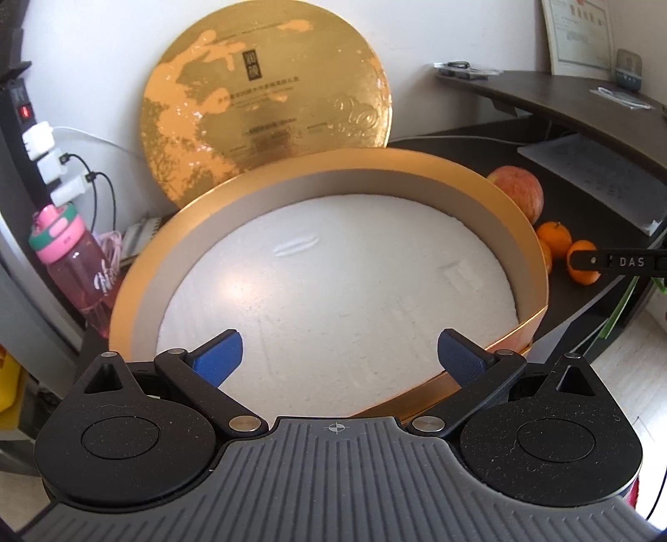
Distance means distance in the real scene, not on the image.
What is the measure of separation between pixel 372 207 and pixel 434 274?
13.1cm

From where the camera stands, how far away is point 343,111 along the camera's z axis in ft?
1.29

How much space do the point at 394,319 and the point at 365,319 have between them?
0.93 inches

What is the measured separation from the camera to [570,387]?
7.4cm

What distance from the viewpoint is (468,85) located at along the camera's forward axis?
43.2cm

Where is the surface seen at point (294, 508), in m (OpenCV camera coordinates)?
(-0.007, 0.039, 0.038)

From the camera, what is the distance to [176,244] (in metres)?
0.32

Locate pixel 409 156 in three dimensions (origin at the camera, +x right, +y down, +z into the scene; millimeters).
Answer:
(79, -123, 337)

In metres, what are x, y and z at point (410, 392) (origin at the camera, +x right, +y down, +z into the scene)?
(0.033, 0.060, 0.135)

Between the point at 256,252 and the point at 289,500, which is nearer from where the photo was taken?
the point at 289,500

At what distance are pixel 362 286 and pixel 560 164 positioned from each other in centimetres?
44.2

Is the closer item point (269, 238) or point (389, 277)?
point (389, 277)

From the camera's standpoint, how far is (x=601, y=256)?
17.5 centimetres

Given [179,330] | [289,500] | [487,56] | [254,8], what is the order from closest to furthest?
[289,500]
[179,330]
[254,8]
[487,56]

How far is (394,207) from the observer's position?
36.6cm

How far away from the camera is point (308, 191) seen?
1.311ft

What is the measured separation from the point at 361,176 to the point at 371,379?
257 mm

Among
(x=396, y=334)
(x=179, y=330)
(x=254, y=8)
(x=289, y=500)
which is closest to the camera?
(x=289, y=500)

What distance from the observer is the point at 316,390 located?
0.22 m

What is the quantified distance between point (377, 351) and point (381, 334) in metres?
0.02

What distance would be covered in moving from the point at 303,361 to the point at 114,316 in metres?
0.17

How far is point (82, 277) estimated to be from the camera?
0.25 metres

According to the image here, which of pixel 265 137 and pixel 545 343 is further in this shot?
pixel 265 137
